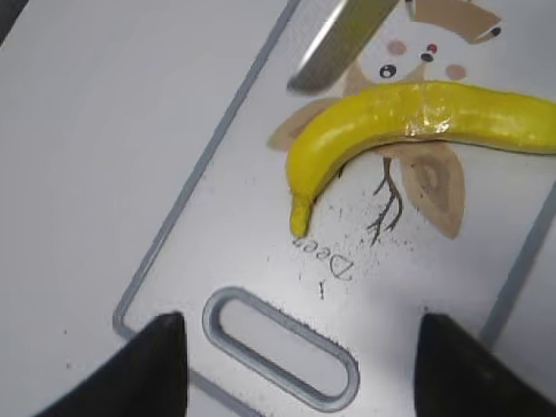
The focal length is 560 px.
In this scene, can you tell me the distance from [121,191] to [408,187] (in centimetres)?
20.6

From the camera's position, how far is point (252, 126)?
396 mm

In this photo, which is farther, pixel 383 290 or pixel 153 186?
pixel 153 186

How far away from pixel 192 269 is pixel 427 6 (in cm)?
24.1

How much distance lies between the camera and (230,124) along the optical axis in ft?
1.315

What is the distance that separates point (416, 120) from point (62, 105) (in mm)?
271

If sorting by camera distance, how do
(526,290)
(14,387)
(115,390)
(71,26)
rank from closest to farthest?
1. (115,390)
2. (526,290)
3. (14,387)
4. (71,26)

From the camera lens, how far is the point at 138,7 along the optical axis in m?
0.442

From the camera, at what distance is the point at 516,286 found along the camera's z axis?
339 millimetres

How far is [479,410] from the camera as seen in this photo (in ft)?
0.322

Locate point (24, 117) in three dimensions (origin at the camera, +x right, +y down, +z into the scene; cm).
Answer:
(-19.7, -7.1, 44.8)

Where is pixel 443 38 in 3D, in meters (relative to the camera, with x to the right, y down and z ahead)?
(0.111, -0.114, 0.376)

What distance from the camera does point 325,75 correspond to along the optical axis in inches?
15.39

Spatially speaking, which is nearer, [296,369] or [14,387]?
[296,369]

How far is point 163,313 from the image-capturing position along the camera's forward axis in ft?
1.261

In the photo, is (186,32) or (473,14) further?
(186,32)

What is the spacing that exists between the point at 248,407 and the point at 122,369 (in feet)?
0.935

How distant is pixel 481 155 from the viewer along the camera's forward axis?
14.00 inches

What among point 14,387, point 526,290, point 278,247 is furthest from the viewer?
point 14,387

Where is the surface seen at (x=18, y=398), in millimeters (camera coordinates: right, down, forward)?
(-182, 133, 405)

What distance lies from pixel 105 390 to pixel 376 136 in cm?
28.0

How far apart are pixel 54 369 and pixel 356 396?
21.3 cm

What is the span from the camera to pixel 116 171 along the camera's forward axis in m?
0.420
